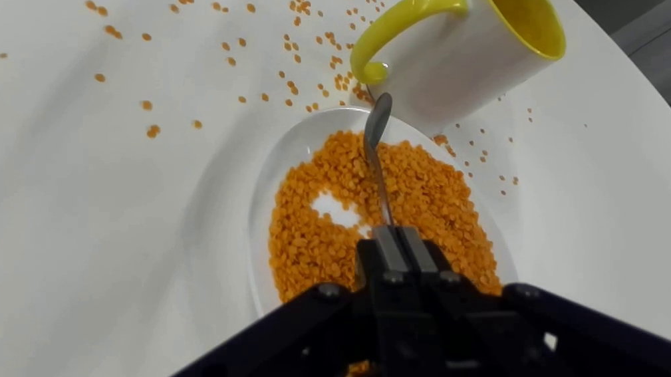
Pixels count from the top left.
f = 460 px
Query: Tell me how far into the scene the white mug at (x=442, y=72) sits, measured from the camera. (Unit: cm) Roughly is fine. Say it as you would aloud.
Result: Twenty-eight centimetres.
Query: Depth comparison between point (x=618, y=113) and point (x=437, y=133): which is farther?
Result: Point (x=618, y=113).
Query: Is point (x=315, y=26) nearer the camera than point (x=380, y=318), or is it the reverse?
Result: Point (x=380, y=318).
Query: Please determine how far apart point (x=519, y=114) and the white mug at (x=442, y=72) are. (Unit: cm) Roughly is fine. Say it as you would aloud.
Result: Nineteen centimetres.
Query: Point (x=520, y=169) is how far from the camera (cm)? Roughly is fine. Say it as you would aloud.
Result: Thirty-nine centimetres.
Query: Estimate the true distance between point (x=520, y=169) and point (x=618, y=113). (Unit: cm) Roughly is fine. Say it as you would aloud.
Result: Twenty-nine centimetres.
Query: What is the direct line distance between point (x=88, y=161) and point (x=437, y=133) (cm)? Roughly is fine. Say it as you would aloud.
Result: Twenty-three centimetres.
